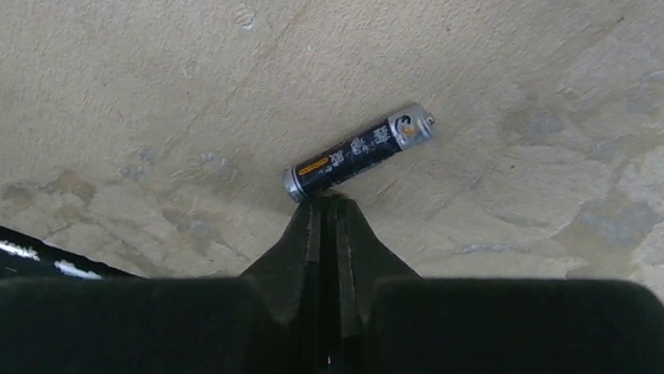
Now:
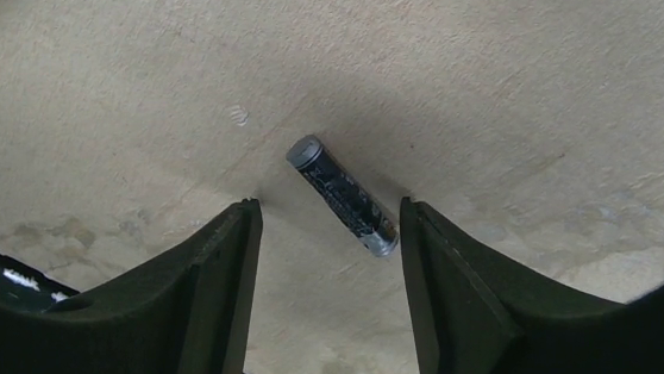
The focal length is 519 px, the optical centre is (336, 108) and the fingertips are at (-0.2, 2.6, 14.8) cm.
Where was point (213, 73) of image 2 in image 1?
out of view
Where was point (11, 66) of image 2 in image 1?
out of view
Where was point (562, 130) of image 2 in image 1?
out of view
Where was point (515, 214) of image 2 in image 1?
[571, 99]
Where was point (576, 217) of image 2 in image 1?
[639, 93]
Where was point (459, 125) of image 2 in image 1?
out of view
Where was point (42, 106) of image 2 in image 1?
[13, 36]
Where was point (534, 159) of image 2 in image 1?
[590, 26]
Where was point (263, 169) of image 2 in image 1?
[279, 80]
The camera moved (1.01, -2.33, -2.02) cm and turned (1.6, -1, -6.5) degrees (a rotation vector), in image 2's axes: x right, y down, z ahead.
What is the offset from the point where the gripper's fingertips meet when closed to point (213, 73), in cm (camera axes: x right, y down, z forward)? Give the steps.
In image 1: out of view, so can't triangulate
Depth by eye ≈ 14.3 cm
Right of the camera = (x - centre x) · depth / focal length = (213 - 336) · 14.3 / 519 = -3.4 cm
Down from the camera = (y - centre y) · depth / focal length = (73 - 108) · 14.3 / 519 = -1.0 cm
From the fingertips = (right, down, depth) - fingertips = (-3.4, -1.0, 14.3) - (-0.2, 2.6, 14.8) = (-3.2, -3.6, -0.5) cm
Between the fingers? no
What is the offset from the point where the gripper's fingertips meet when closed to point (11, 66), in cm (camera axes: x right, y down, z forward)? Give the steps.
In image 1: out of view, so can't triangulate
Depth by eye ≈ 14.8 cm
Right of the camera = (x - centre x) · depth / focal length = (11 - 336) · 14.8 / 519 = -9.3 cm
Down from the camera = (y - centre y) · depth / focal length = (66 - 108) · 14.8 / 519 = -1.2 cm
From the fingertips = (right, down, depth) - fingertips = (-9.3, -1.2, 14.8) - (-0.2, 2.6, 14.8) = (-9.1, -3.8, 0.0) cm
Between the fingers? no
